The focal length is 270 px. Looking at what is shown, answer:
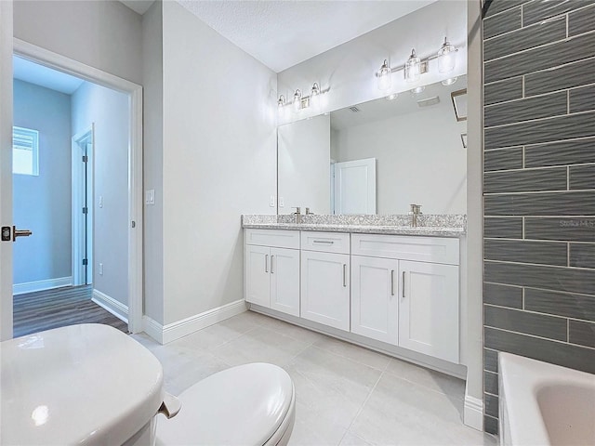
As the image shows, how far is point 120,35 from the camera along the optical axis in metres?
2.04

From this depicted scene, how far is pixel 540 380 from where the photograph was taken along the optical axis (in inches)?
35.9

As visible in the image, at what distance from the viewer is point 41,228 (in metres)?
3.44

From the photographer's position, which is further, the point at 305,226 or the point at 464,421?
the point at 305,226

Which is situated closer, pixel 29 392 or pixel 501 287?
pixel 29 392

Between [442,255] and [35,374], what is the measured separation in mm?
1688

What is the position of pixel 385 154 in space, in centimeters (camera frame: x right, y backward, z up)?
(74, -225, 57)

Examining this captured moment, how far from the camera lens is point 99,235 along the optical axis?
295cm

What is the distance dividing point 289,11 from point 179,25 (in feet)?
2.81

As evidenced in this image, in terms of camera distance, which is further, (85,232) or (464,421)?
(85,232)

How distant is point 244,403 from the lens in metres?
0.73

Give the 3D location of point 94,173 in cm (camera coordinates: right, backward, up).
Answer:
(-226, -298, 55)

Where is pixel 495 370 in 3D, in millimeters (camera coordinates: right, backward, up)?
(858, -1159, -637)

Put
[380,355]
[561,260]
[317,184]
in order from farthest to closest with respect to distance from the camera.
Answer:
[317,184]
[380,355]
[561,260]

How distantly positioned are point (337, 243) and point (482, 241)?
97 cm

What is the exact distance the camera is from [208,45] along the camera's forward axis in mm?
2277

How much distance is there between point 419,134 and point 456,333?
1.43 m

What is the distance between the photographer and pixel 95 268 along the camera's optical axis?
9.91 ft

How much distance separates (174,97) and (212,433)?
2.14 metres

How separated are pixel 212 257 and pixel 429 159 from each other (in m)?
1.94

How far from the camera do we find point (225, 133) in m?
2.42

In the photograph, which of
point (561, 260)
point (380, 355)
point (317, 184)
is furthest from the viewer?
point (317, 184)

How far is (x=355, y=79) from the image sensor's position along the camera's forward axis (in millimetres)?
2402
